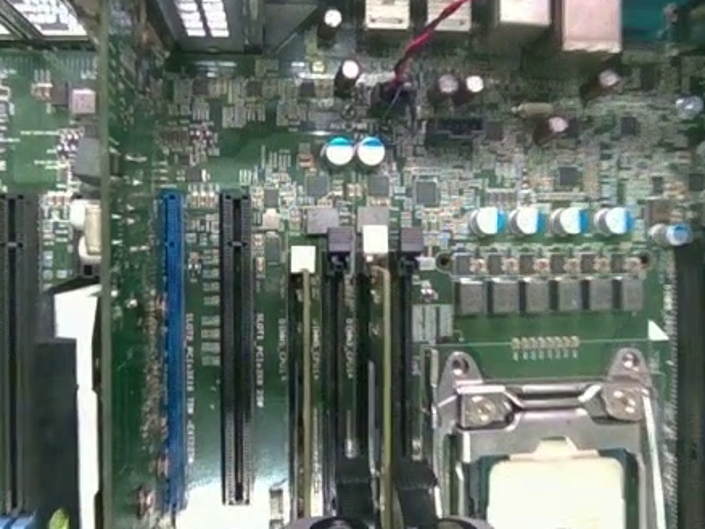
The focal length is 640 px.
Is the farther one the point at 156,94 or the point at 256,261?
the point at 256,261

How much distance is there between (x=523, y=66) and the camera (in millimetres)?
196

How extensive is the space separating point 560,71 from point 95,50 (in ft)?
0.453

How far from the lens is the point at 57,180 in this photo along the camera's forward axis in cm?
18.2

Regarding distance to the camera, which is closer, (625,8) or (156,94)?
(156,94)

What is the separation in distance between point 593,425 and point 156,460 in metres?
0.129

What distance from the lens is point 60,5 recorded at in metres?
0.157

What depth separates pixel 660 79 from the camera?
0.674ft

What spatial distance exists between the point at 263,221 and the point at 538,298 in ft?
0.283

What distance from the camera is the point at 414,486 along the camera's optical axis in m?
0.135

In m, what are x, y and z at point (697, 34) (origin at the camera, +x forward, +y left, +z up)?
(0.197, -0.108, 0.072)

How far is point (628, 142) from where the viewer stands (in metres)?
0.204

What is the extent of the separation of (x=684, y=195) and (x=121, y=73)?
17.5cm

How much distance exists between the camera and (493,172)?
0.198 meters

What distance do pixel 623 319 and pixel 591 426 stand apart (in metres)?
0.036

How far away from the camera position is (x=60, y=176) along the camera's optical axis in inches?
7.16

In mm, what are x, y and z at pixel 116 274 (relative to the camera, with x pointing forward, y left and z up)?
(121, 45, -2)

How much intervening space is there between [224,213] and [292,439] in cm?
7.1

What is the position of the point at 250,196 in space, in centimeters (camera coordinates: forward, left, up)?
(18.9, 3.0, 2.0)

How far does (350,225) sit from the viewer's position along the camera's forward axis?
0.634 feet

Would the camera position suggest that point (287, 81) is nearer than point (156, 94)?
No
